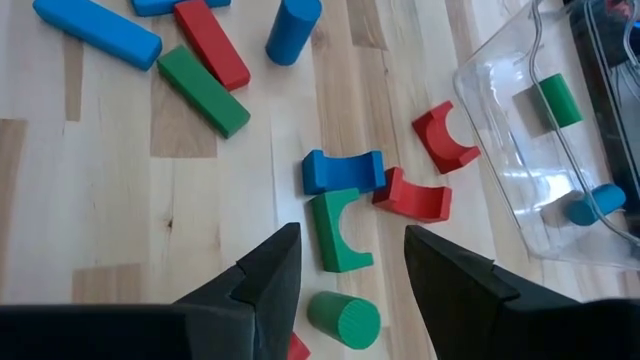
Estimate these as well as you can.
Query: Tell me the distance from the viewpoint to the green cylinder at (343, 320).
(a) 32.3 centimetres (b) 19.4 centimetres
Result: (b) 19.4 centimetres
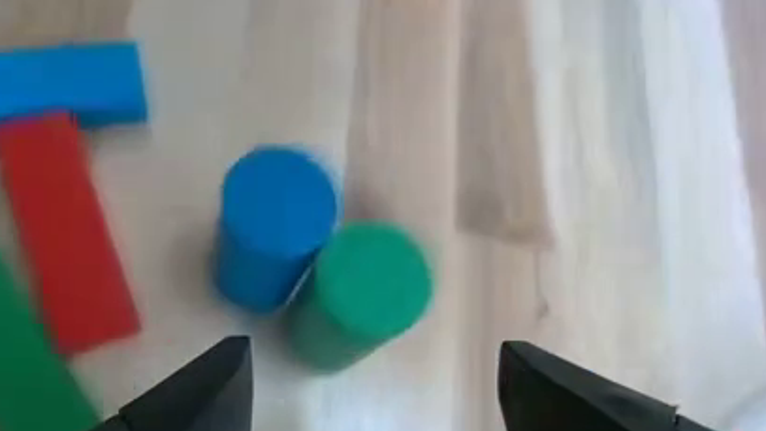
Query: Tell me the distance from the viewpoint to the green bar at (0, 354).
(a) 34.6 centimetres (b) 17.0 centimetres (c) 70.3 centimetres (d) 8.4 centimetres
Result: (b) 17.0 centimetres
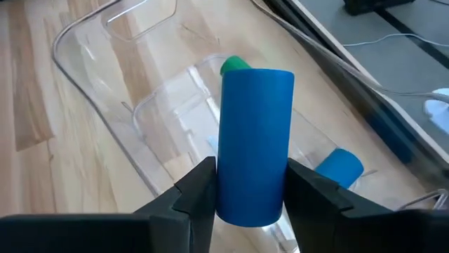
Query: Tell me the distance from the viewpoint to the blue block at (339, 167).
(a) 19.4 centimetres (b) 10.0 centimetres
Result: (a) 19.4 centimetres
